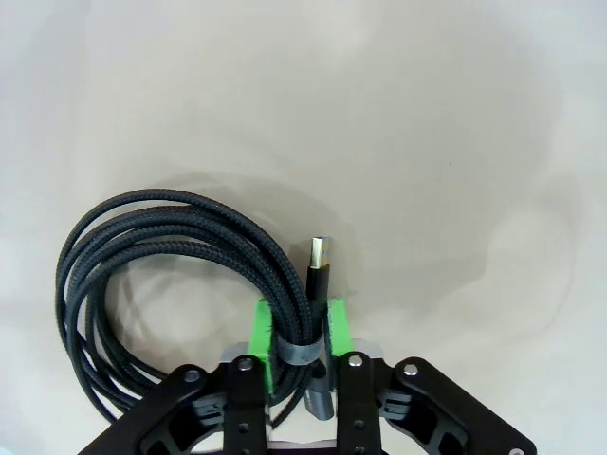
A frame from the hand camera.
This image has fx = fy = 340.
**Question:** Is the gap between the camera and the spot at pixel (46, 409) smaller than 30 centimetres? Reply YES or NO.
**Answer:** YES

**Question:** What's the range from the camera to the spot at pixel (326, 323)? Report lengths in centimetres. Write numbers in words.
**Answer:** thirteen centimetres

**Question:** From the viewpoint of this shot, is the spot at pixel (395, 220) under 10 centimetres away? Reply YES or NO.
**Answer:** NO

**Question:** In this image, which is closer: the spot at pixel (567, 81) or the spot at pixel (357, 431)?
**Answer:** the spot at pixel (357, 431)

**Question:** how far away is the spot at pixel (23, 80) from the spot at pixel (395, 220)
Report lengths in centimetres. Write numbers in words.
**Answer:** nineteen centimetres

